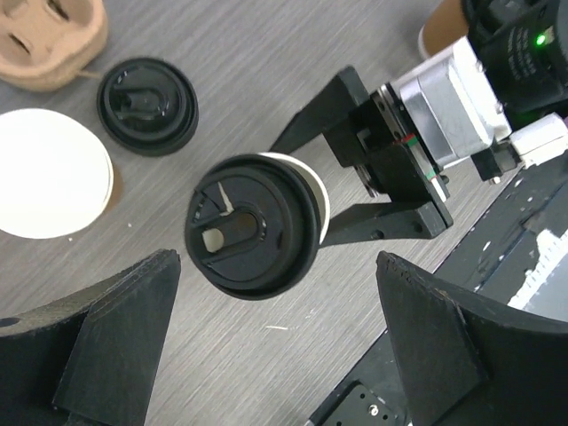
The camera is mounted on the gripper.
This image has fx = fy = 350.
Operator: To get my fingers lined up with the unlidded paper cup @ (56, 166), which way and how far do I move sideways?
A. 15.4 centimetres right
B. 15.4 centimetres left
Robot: B. 15.4 centimetres left
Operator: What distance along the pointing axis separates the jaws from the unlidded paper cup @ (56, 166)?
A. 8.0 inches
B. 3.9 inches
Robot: B. 3.9 inches
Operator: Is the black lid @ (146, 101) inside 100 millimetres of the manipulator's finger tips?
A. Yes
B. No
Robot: B. No
